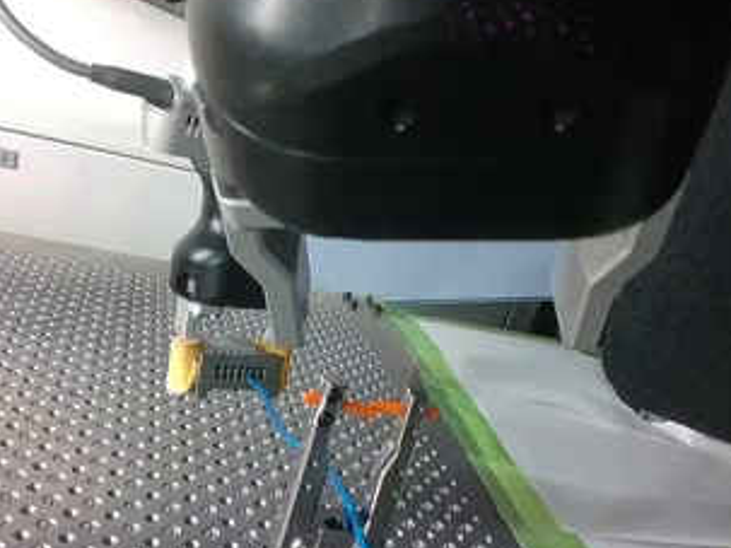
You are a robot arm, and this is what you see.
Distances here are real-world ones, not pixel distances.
<question>For the log: distance between the point at (136, 293) and the point at (138, 344)?</question>
<answer>Taking depth into account, the point at (136, 293) and the point at (138, 344) are 122 millimeters apart.</answer>
<question>Which of the point at (136, 293) and the point at (138, 344) is at the greater distance from the camera?</question>
<answer>From the camera's viewpoint, the farther of the point at (136, 293) and the point at (138, 344) is the point at (136, 293).</answer>
<question>Need depth of the point at (54, 83) from the camera.</question>
<answer>The point at (54, 83) sits 1163 millimeters from the camera.</answer>
<question>Depth estimate for the point at (73, 109), please.</question>
<answer>The depth of the point at (73, 109) is 1176 millimeters.</answer>
<question>Tell me how far into the scene the point at (655, 295) sits, measured from the camera.</question>
<answer>The point at (655, 295) is at a depth of 829 millimeters.</answer>
<question>How far are the point at (73, 109) and the point at (112, 389) from each other?</question>
<answer>The point at (73, 109) and the point at (112, 389) are 801 millimeters apart.</answer>
